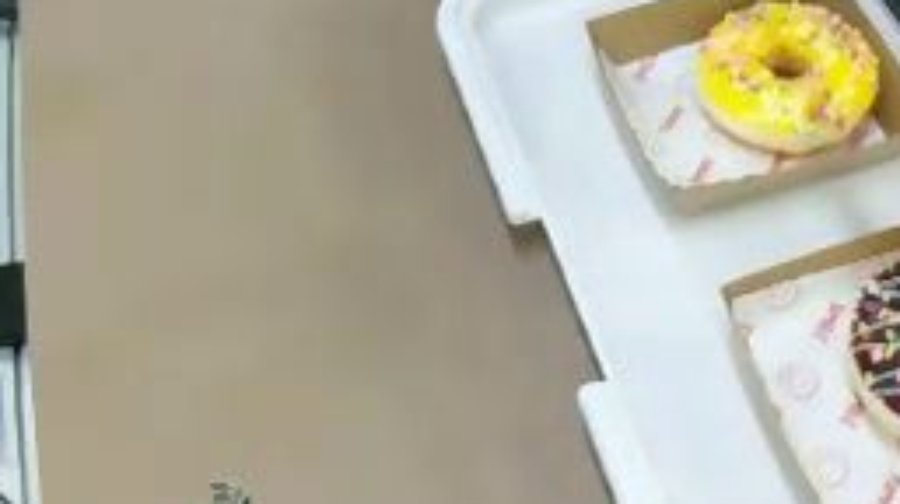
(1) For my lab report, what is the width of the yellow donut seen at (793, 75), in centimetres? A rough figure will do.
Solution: 9 centimetres
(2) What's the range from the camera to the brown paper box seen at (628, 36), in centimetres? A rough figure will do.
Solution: 68 centimetres
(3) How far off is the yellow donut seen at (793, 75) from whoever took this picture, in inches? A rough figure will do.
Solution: 26 inches
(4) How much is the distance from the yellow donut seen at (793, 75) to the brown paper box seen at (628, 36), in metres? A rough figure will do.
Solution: 0.09 metres
